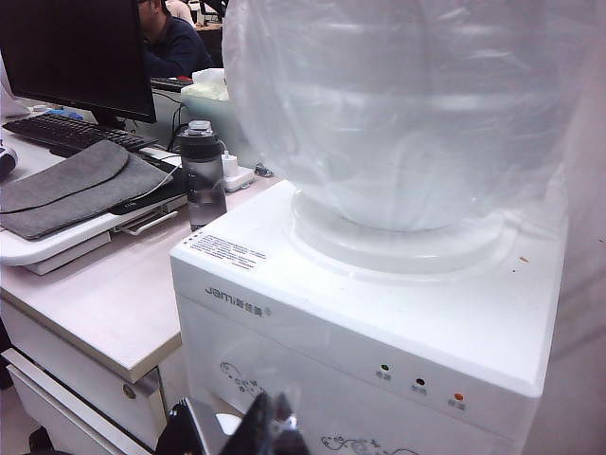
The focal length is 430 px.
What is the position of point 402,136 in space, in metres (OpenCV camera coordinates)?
(0.057, -0.054, 0.262)

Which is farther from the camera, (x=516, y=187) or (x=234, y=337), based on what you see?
(x=234, y=337)

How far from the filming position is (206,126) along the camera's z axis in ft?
2.466

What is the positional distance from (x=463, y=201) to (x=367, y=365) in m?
0.131

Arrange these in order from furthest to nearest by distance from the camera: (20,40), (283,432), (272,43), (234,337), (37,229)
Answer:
1. (20,40)
2. (37,229)
3. (234,337)
4. (272,43)
5. (283,432)

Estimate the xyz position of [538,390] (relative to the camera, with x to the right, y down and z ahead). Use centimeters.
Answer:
(13.1, 9.4, 24.8)

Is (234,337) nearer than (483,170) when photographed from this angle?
No

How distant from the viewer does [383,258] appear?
1.090ft

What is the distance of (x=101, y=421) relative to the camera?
0.694m

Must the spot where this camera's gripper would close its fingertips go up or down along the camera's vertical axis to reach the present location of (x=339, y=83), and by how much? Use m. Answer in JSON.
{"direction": "up", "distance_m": 0.120}

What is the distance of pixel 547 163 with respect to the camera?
0.294 meters

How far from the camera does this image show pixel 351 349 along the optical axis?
29.8cm

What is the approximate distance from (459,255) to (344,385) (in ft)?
0.432

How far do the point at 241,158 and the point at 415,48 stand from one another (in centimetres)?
91.4

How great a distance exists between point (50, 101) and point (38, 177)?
0.404m

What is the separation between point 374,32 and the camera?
0.235 metres

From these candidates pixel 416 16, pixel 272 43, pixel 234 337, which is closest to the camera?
pixel 416 16

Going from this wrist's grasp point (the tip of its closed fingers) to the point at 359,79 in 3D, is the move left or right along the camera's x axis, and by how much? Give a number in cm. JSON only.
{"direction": "right", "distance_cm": 3.8}

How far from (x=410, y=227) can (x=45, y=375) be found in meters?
0.760

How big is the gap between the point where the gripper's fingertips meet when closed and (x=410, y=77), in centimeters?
20.1

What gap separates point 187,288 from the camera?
378 mm

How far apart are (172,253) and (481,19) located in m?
0.287

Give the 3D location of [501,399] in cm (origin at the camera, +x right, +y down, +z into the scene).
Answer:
(11.3, 10.2, 25.5)

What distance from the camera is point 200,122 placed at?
0.753 metres

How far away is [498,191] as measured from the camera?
296 mm

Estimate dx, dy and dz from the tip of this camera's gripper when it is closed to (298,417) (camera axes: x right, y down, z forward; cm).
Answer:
(0.1, 12.1, 26.2)

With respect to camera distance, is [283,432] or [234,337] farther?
[234,337]
